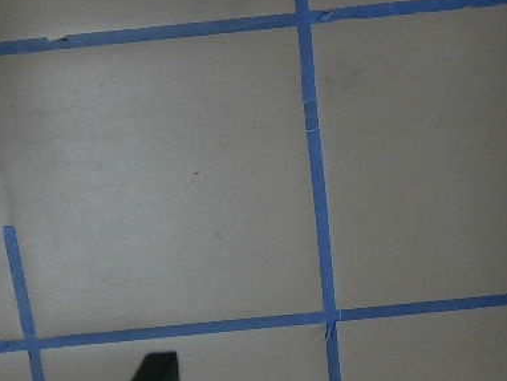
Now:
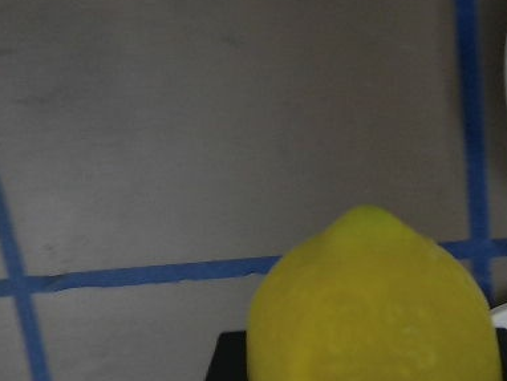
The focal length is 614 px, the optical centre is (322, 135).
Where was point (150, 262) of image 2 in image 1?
out of view
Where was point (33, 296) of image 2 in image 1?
[312, 26]
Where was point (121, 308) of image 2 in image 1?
[373, 35]
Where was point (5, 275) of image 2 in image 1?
[294, 10]
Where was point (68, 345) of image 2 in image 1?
[333, 65]
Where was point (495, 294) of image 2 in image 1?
out of view
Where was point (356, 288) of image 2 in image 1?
out of view
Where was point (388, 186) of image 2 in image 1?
out of view
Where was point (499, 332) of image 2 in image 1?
on the gripper
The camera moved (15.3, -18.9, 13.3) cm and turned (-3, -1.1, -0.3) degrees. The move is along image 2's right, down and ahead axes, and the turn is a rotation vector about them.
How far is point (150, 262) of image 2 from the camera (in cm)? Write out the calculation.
Match in image 1: out of view, so can't triangulate
Depth ≈ 31.4 cm
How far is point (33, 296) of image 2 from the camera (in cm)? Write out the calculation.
Match in image 1: (312, 26)
Lens distortion: small
With the camera's turn undone = (312, 26) rotated by (3, 1.1, 0.3) degrees = (324, -8)
Disparity in y = -8 − 296 = -304 px
Pixels from centre = -8 − 135 = -143 px
Depth = (focal length × move down − pixels from centre × move ahead) / disparity = (614 × (-18.9) − (-143) × 13.3) / (-304) = (-11604.6 − (-1901.9)) / (-304) = -9702.7 / (-304) = 31.9 cm
